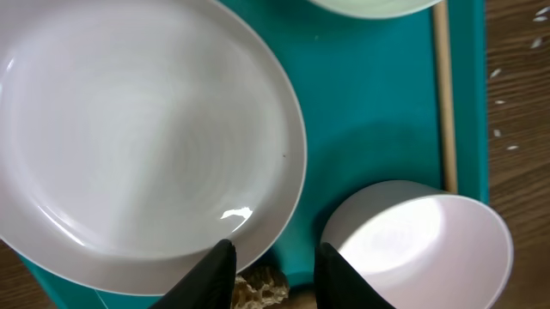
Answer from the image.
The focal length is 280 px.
If you stood opposite the camera facing the lens, which side is the white cup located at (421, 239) on, left or right?
Answer: left
Say the white cup is blown rightward. Does it drift toward the edge or the middle of the image?
Answer: the edge
Does a leftward nudge carry the plate located at (153, 134) away from the centre or toward the centre of the image?
Answer: away from the centre
